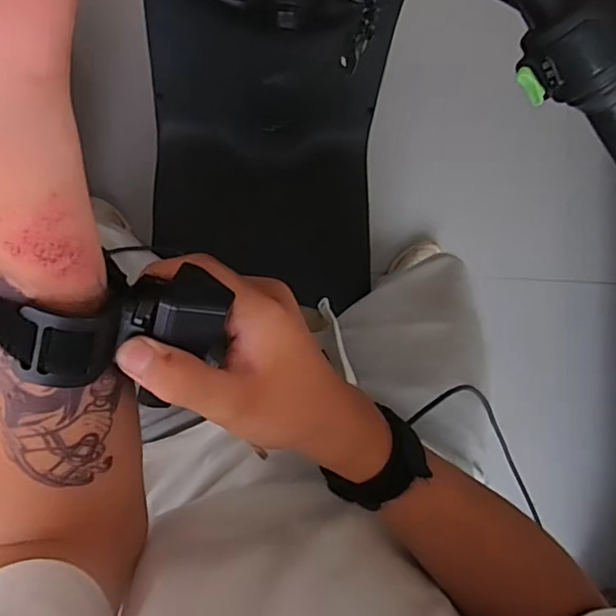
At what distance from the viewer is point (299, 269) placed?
1038mm

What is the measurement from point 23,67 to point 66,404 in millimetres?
140

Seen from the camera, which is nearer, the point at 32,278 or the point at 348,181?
the point at 32,278

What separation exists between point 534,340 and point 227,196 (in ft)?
3.450

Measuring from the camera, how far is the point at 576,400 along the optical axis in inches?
58.75

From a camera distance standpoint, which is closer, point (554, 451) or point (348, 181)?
point (348, 181)

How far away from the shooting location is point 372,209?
1.498 meters

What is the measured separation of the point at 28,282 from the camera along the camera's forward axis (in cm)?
21.9

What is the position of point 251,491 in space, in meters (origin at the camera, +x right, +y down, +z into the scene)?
(-0.041, 0.132, 0.402)

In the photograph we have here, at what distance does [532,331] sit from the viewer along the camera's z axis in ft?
5.303

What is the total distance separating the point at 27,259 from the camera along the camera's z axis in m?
0.215

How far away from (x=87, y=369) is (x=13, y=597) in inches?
4.12

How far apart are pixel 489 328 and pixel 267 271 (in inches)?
37.37

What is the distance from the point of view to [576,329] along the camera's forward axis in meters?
1.507

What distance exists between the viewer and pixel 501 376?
1698 mm

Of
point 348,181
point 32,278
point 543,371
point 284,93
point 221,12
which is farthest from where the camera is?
point 543,371

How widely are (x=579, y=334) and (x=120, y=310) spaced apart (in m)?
1.495

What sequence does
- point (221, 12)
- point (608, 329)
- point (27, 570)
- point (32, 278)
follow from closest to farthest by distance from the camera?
point (32, 278), point (27, 570), point (221, 12), point (608, 329)

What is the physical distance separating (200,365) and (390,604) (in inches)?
7.04

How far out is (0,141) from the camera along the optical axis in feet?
0.630

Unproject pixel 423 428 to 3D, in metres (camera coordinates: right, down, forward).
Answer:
(0.106, 0.110, 0.516)

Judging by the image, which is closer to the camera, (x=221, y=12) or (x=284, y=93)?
(x=221, y=12)

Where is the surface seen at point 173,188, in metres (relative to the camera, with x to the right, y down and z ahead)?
(-0.238, -0.211, 0.989)
